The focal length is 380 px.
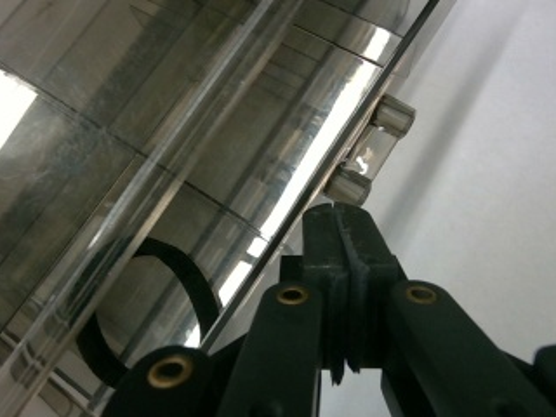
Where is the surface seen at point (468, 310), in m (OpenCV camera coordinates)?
(0.090, 0.048, 0.172)

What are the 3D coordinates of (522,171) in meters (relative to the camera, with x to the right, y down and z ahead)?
(0.124, -0.019, 0.183)

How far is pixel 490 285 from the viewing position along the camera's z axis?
0.172 metres

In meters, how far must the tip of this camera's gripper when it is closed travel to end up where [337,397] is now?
0.099

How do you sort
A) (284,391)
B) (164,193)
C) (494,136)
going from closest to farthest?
(284,391) < (164,193) < (494,136)

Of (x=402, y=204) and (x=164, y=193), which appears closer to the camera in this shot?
(x=164, y=193)

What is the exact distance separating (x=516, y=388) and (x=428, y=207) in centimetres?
14.7

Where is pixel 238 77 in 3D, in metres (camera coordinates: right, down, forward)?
(-0.010, -0.035, 0.102)

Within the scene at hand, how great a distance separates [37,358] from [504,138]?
211mm

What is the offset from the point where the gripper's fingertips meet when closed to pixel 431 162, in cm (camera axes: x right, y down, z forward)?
(6.3, -3.2, 7.9)

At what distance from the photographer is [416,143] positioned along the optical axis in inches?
7.68

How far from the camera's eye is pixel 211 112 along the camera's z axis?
0.099 meters

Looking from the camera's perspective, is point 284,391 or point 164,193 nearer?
point 284,391

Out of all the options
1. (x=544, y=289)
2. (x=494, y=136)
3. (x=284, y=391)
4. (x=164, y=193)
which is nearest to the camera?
(x=284, y=391)

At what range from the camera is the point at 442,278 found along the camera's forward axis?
0.177 meters

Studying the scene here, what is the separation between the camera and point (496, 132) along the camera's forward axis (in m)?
0.190

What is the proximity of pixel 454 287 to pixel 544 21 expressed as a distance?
0.160 meters

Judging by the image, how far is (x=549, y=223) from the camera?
17.5 centimetres

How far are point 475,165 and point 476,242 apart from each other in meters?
0.040

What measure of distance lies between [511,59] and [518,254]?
108 mm

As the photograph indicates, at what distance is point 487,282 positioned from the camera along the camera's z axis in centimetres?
17.3

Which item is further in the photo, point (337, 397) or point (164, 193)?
point (337, 397)

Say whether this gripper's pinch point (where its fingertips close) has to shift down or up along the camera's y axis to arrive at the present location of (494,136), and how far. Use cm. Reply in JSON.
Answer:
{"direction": "up", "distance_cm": 4.5}

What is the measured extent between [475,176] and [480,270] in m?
0.048

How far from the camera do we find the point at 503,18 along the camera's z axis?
0.674 feet

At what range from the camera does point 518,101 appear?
19.2 centimetres

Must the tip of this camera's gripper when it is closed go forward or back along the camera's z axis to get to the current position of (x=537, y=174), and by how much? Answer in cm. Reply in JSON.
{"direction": "forward", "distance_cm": 6.9}
